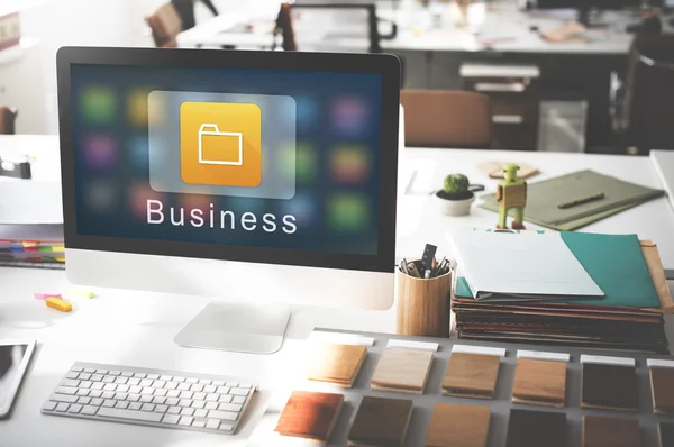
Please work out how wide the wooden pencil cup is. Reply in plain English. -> I'd say 0.3 ft.
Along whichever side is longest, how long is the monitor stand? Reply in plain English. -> close to 0.6 ft
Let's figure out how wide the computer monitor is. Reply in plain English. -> Maybe 1.7 ft.
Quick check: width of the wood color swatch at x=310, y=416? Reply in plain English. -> Probably around 0.2 ft.
